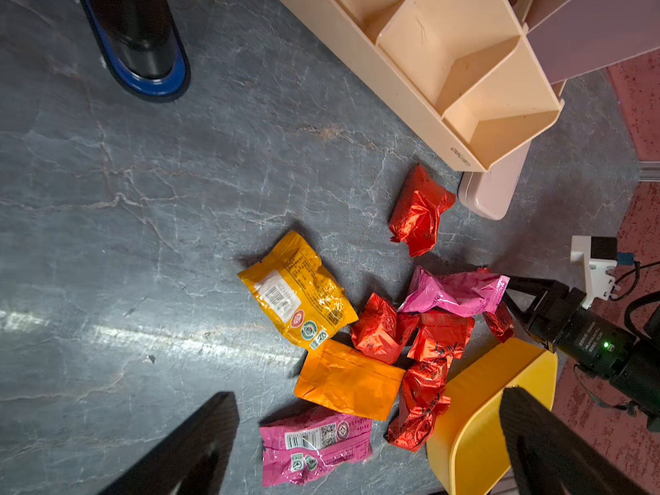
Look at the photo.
robot gripper, avoid the pink printed packet seen at column 321, row 439: which vertical image direction?
A) down
B) up
B
Gripper needs clearance from the yellow barcode packet seen at column 294, row 287. Right or left?
A) left
B) right
B
Relative to the gripper, is the pink printed packet seen at column 321, row 439 on the right or the left in this photo?
A) left
B) right
A
Which way, up or down in the image, would the pink printed packet seen at column 321, row 439 have to slide to end up at the yellow barcode packet seen at column 294, row 287?
A) up
B) down
A
